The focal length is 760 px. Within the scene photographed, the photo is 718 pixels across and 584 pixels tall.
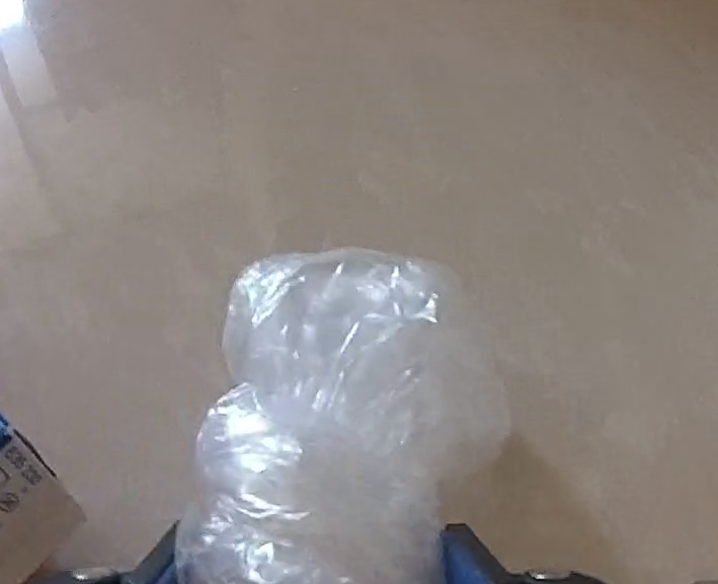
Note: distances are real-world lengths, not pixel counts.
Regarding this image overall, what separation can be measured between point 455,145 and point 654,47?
0.421 feet

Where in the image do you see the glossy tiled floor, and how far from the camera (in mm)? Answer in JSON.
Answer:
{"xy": [332, 83], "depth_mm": 289}

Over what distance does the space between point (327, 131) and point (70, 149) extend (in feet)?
0.32

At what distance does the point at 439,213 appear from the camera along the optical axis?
24.7 centimetres

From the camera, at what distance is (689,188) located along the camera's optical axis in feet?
0.85

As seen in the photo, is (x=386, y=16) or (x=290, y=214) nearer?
(x=290, y=214)

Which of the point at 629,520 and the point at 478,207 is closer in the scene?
the point at 629,520

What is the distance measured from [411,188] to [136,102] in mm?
115

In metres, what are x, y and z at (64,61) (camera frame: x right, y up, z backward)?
(-0.127, 0.102, -0.303)

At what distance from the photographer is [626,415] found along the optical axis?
20.1 centimetres

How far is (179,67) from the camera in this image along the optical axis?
29.7cm

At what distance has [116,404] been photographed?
20.1 centimetres

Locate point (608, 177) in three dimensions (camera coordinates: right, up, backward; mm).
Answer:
(89, 42, -260)

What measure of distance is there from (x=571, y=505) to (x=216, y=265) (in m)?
0.13

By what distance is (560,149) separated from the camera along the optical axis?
269 millimetres

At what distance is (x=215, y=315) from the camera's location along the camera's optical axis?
220 millimetres

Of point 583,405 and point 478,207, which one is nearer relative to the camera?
point 583,405

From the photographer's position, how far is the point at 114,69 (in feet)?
0.97
